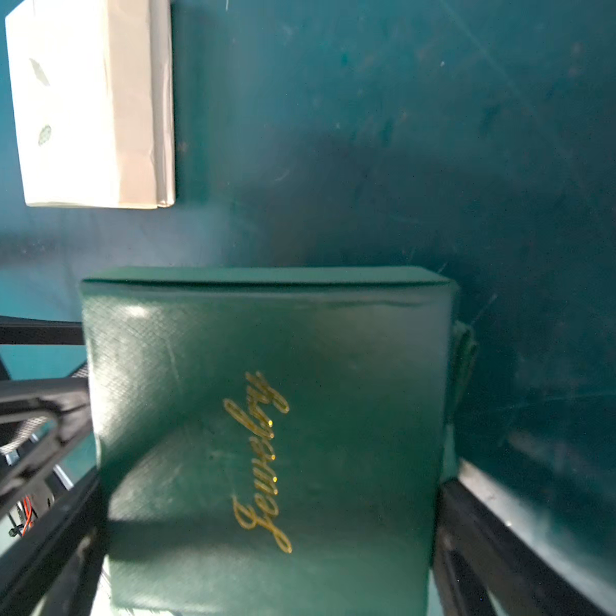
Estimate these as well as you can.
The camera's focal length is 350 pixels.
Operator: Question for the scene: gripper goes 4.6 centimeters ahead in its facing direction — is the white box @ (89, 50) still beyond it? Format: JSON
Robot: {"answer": true}
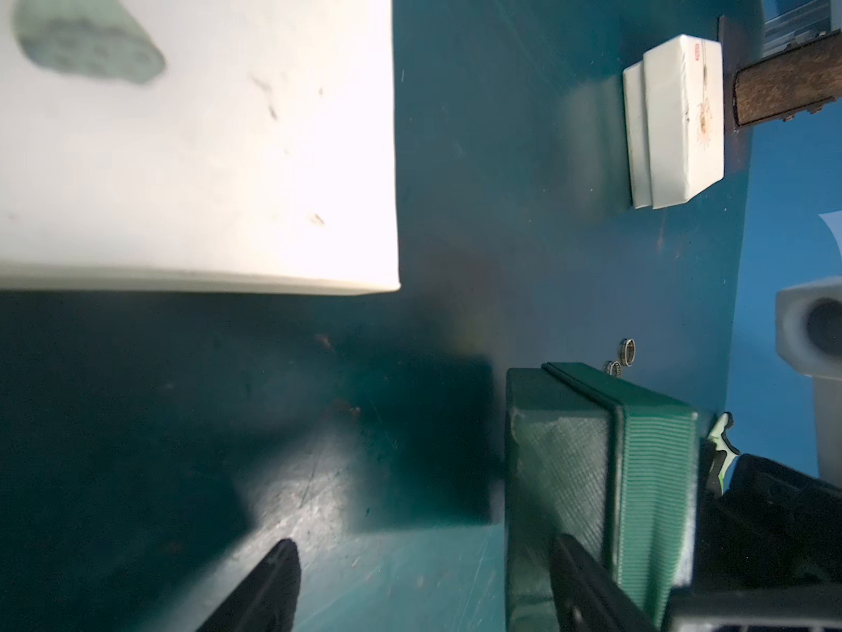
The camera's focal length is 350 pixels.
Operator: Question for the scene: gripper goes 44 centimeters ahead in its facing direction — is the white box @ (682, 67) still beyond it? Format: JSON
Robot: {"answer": false}
